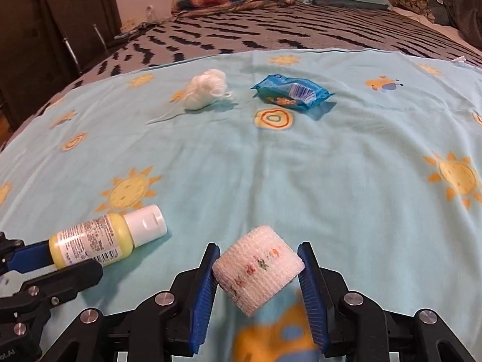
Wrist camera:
1. Quick check: the white bandage roll seen at (x=256, y=272) wider than 0.012 m? Answer yes or no.
yes
2. What is the distance between the camera and the white bandage roll seen at (x=256, y=272)? Measure in m. Answer in a sentence.
The scene depth at the white bandage roll seen at (x=256, y=272) is 0.092 m.
